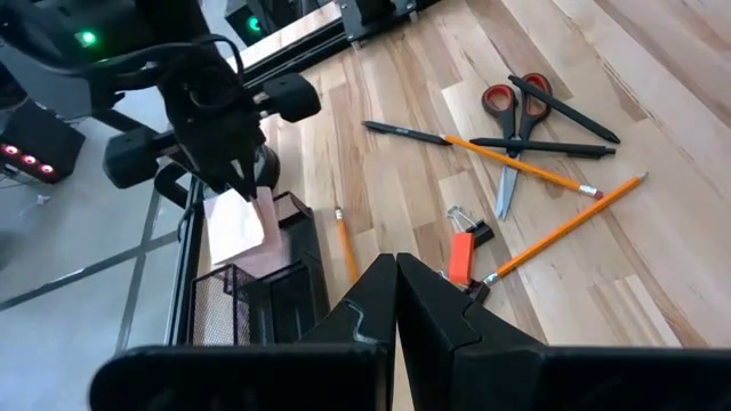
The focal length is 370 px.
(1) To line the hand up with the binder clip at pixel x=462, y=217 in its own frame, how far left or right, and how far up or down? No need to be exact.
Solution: 9 centimetres right; 9 centimetres down.
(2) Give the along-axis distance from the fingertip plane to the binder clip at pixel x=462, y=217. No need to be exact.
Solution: About 28 centimetres.
